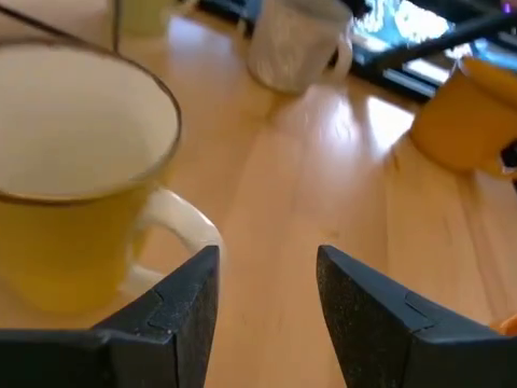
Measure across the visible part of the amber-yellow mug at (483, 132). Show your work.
Real size ≈ 12.6 cm
Endpoints: (462, 170), (516, 76)
Size in the image = √((516 − 462)² + (170 − 76)²) = 108 px
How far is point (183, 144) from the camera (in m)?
0.32
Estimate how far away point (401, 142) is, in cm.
43.1
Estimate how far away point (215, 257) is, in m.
0.10
